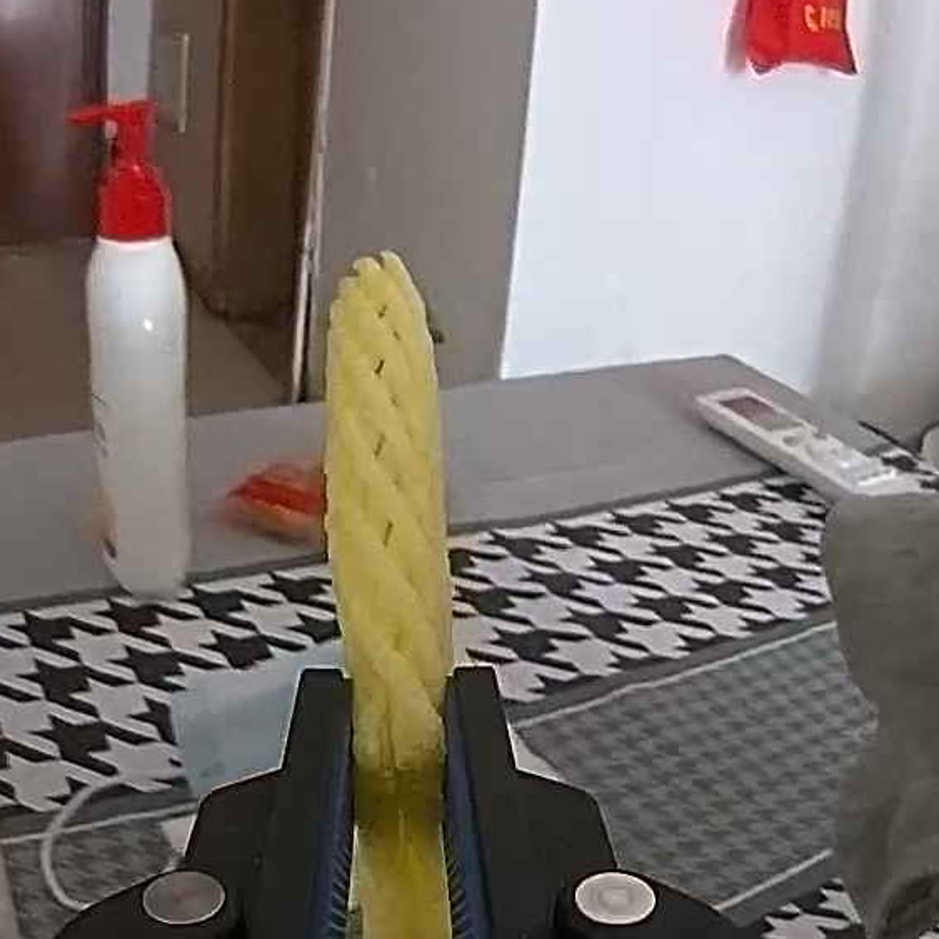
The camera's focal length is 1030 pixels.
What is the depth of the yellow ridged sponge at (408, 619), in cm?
12.5
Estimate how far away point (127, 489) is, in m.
0.40
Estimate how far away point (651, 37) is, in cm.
144.9
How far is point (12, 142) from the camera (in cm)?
351.8
